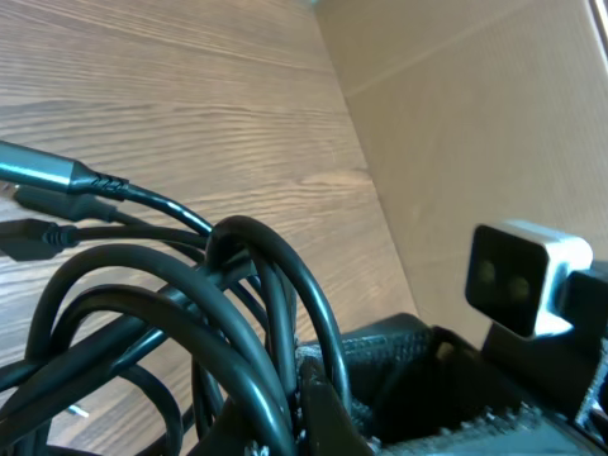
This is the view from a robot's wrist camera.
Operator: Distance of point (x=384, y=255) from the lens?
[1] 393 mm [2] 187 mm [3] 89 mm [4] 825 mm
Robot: 4
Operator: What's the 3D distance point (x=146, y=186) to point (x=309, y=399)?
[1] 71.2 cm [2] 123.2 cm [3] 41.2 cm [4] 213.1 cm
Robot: 3
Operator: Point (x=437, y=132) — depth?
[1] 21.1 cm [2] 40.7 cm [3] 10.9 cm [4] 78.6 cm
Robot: 4
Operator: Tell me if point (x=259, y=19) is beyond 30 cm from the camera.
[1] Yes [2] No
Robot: 1
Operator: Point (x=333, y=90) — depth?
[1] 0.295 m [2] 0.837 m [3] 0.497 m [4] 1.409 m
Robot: 2
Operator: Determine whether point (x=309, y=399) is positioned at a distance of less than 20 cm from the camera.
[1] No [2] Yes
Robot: 2
